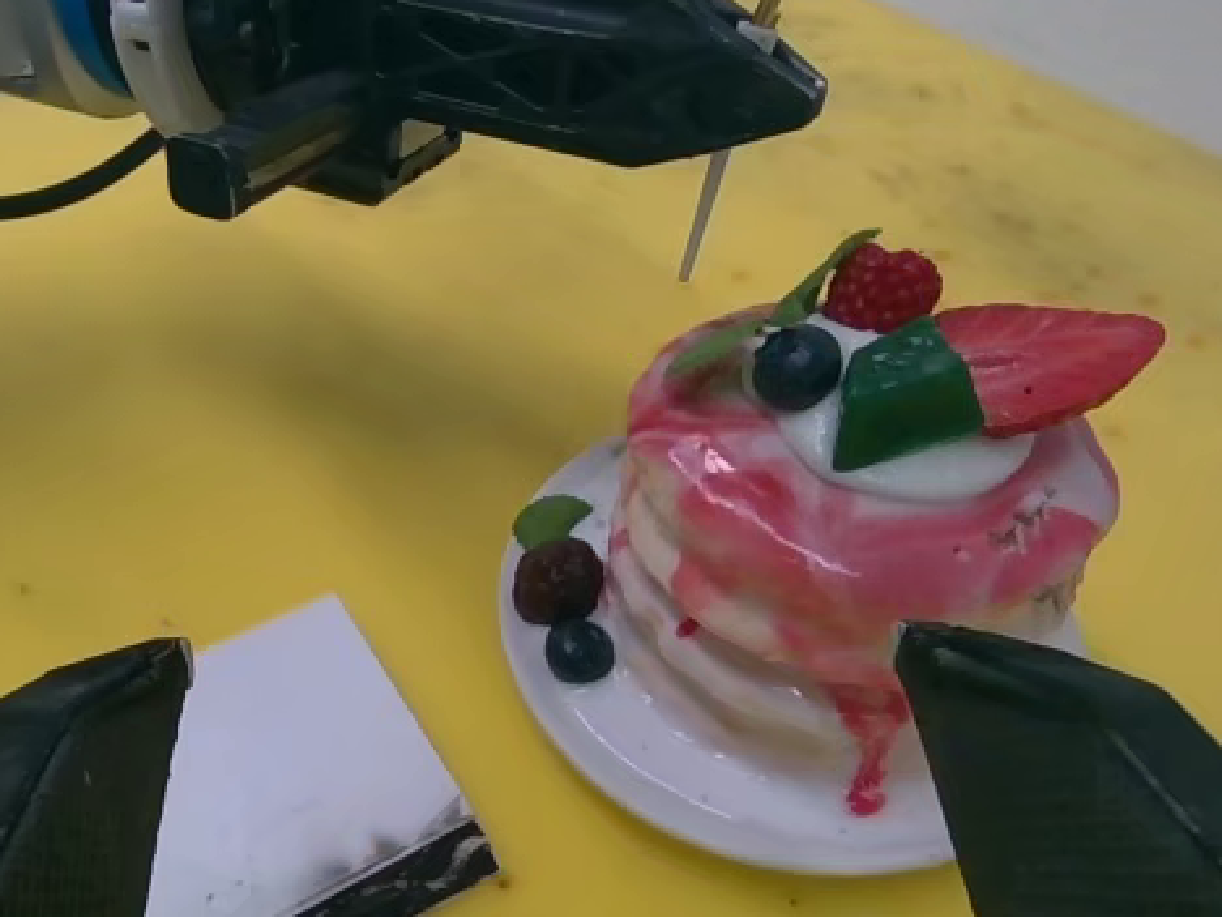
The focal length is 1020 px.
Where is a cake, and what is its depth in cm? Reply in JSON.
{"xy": [857, 463], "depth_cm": 16.2}
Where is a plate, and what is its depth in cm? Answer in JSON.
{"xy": [753, 808], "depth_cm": 19.1}
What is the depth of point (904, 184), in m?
0.355
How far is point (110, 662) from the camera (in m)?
0.089
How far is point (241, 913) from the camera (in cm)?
18.7
